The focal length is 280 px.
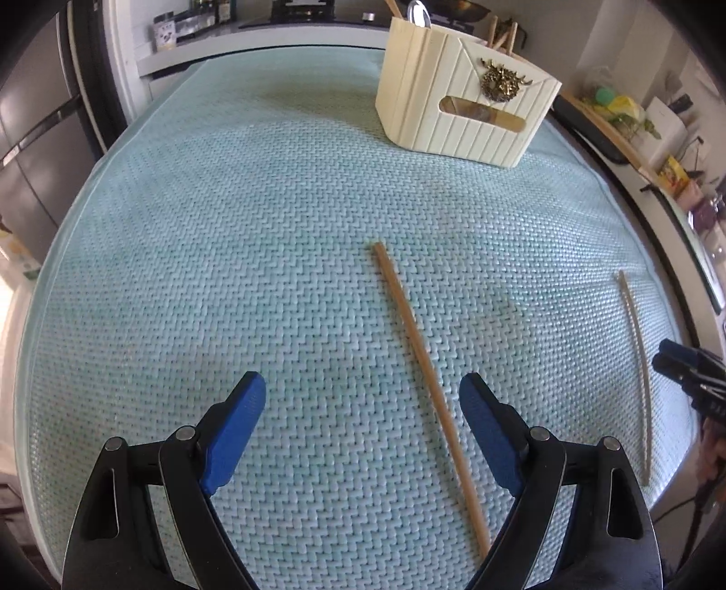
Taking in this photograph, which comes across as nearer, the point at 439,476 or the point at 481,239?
the point at 439,476

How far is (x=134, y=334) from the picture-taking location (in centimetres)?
13.0

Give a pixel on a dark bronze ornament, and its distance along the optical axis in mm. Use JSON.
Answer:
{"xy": [502, 84], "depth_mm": 165}

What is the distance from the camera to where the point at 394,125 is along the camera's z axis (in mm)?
229

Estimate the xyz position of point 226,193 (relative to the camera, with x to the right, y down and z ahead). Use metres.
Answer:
(-0.104, -0.084, 0.189)

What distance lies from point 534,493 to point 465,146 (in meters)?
0.283

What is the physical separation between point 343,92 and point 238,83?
0.568ft

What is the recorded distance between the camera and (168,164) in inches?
7.93

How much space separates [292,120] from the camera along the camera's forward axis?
0.248 metres

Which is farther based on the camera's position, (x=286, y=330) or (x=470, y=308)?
(x=470, y=308)

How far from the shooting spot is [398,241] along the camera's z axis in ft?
0.611

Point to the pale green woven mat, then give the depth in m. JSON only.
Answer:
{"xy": [227, 227], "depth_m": 0.175}

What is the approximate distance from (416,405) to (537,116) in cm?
28.6

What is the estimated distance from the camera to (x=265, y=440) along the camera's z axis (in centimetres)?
11.9

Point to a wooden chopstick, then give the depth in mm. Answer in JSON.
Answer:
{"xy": [427, 377], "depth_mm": 144}

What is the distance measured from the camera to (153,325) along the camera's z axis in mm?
135

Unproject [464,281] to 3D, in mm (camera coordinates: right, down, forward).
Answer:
(69, -13, 178)

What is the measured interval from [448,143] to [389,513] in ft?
0.964

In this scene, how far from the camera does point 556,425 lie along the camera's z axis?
137mm

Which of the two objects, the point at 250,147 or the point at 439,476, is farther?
the point at 250,147

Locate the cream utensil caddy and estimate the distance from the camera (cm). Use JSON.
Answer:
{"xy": [463, 105], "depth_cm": 19.3}
